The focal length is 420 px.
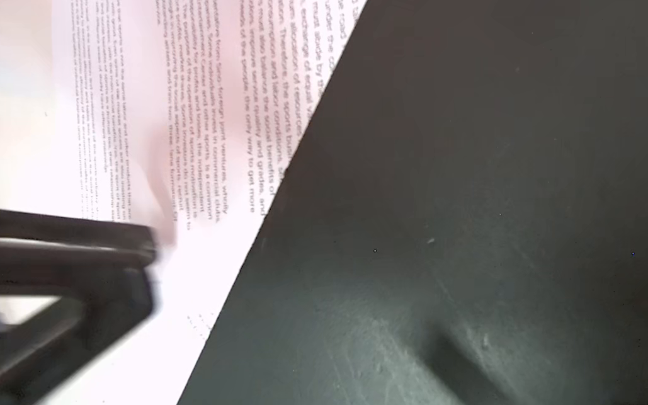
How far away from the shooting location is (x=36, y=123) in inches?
13.28

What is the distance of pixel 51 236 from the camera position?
7.90 inches

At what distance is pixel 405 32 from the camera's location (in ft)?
0.409

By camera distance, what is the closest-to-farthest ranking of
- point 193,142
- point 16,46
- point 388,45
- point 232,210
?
point 388,45 → point 232,210 → point 193,142 → point 16,46

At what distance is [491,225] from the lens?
0.346 ft

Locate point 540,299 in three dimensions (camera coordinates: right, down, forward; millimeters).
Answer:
(54, 23, 96)

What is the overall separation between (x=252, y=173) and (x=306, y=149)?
1.22 inches

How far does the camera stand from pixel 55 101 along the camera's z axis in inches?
12.39

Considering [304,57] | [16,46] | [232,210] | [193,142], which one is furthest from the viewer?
[16,46]

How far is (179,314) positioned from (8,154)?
251 mm

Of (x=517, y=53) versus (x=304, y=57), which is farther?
(x=304, y=57)

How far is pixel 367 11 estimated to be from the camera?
13.5cm

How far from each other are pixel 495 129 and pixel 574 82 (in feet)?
0.071

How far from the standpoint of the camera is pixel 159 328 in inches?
8.86

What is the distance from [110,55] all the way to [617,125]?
10.05 inches

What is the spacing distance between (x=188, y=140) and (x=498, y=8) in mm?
147

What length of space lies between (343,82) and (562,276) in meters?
0.088

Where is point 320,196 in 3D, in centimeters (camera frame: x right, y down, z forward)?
(0.0, -0.2, 14.9)

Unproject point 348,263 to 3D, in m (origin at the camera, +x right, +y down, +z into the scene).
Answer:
(0.009, 0.019, 0.140)

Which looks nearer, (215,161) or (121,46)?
(215,161)

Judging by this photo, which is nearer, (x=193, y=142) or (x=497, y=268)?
(x=497, y=268)

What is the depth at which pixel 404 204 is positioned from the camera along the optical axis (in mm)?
125

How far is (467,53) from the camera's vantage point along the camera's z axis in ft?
0.362
